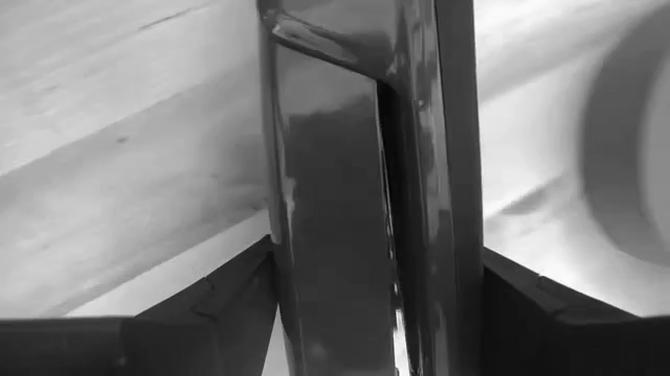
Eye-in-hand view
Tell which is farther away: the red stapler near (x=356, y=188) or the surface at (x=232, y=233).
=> surface at (x=232, y=233)
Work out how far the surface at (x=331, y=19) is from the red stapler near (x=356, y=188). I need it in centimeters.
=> 3.3
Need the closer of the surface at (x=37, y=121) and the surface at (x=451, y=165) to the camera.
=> surface at (x=451, y=165)
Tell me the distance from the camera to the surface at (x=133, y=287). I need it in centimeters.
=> 10.7
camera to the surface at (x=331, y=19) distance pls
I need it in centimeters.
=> 6.3
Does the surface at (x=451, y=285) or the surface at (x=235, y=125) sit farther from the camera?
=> surface at (x=235, y=125)
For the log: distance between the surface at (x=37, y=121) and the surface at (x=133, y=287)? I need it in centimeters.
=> 5.6
